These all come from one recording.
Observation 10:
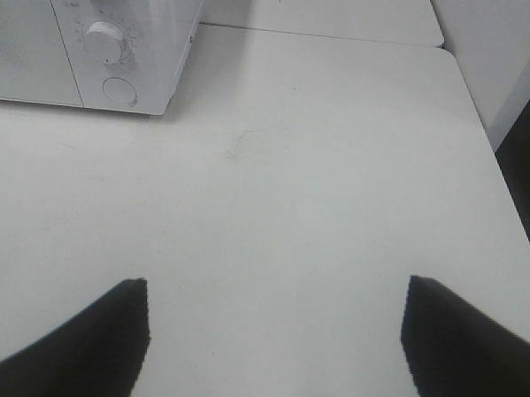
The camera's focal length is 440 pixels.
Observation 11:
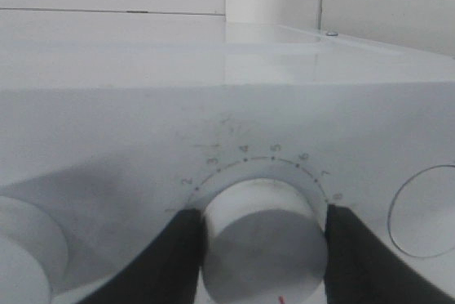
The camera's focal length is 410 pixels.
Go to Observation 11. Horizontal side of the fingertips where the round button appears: right
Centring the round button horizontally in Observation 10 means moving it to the right.
